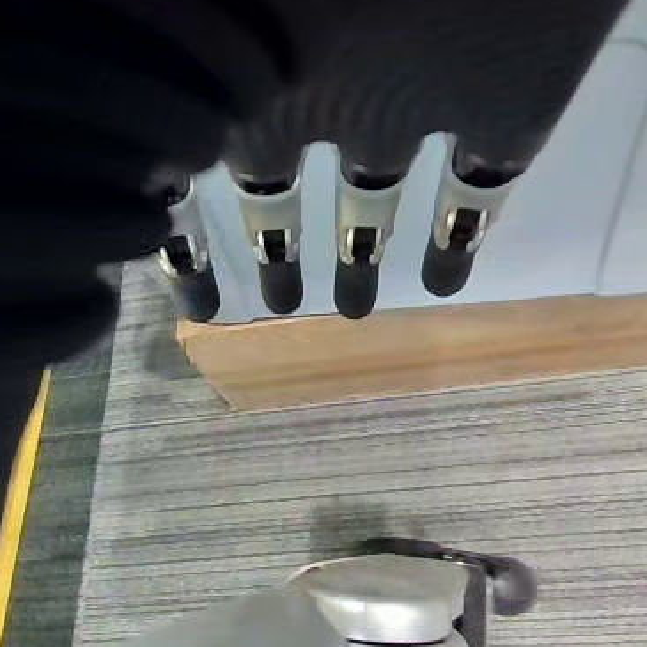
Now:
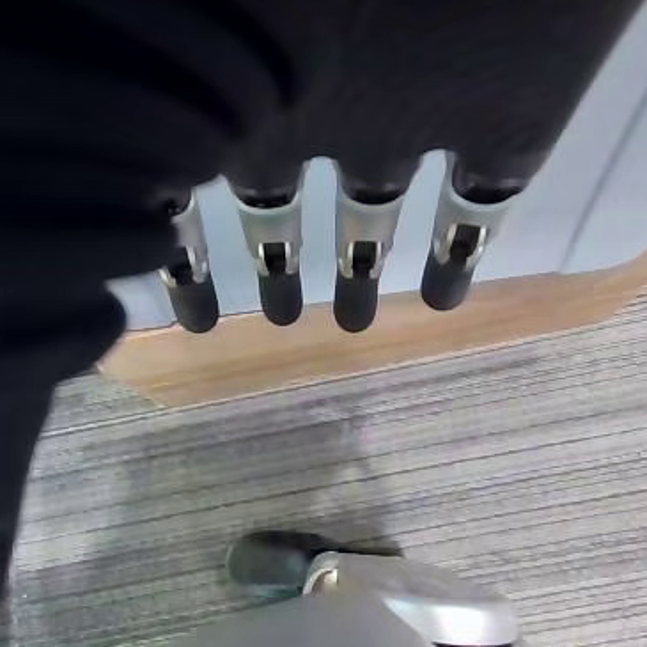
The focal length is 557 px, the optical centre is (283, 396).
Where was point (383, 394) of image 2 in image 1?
[434, 414]
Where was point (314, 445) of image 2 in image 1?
[365, 454]
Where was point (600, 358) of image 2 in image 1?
out of view
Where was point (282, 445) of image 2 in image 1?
[336, 452]
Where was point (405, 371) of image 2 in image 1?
[456, 396]
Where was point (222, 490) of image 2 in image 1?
[278, 486]
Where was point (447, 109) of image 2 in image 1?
on the gripper
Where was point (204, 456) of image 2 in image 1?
[265, 455]
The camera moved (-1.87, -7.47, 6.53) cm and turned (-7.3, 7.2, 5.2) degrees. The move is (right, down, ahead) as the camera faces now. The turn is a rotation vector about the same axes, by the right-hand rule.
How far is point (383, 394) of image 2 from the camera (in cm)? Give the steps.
Same point in image 1: (434, 414)
Lens distortion: small
Without the rotation = (434, 414) rotated by (7.3, -7.2, -5.2) degrees = (359, 333)
Parallax in y = 333 - 394 = -61 px
Pixels from centre = 333 - 396 = -63 px
Depth = (focal length · move down - pixels from centre · move ahead) / parallax = (557 · (-7.47) - (-63) · 6.53) / (-61) = (-4160.79 - (-411.39)) / (-61) = -3749.4 / (-61) = 61.5 cm
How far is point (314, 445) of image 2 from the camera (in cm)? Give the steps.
Same point in image 1: (365, 454)
Lens distortion: small
Without the rotation = (365, 454) rotated by (7.3, -7.2, -5.2) degrees = (296, 378)
Parallax in y = 378 - 445 = -67 px
Pixels from centre = 378 - 396 = -18 px
Depth = (focal length · move down - pixels from centre · move ahead) / parallax = (557 · (-7.47) - (-18) · 6.53) / (-67) = (-4160.79 - (-117.54)) / (-67) = -4043.25 / (-67) = 60.3 cm
